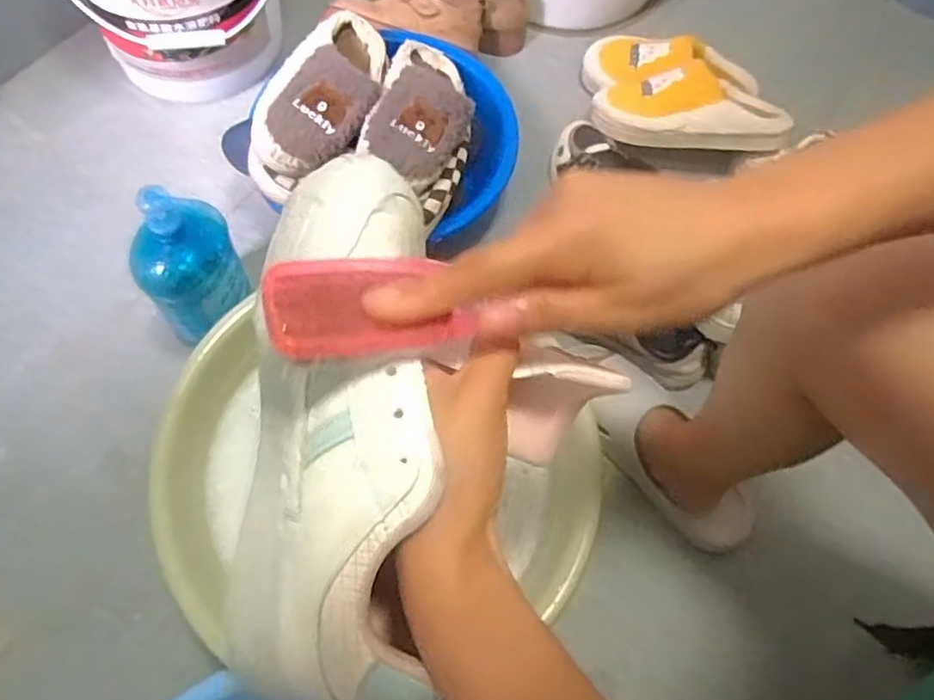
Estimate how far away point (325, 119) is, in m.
0.78
